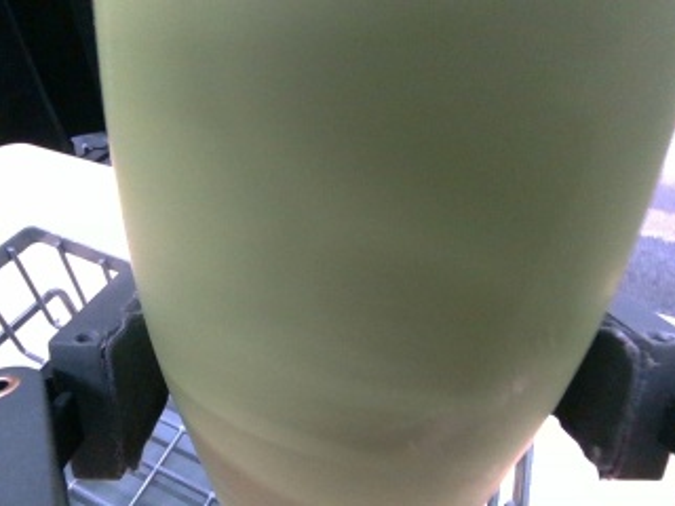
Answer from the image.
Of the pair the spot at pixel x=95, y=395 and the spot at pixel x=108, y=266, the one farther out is the spot at pixel x=108, y=266.
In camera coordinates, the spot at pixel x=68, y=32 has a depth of 110.8 cm.
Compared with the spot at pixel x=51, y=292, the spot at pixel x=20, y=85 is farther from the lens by 83.1 cm.
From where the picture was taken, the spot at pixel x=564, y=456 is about 25.0 cm away.
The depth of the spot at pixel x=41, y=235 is 20.7 cm.
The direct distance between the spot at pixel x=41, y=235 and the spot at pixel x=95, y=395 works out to 17.7 cm.
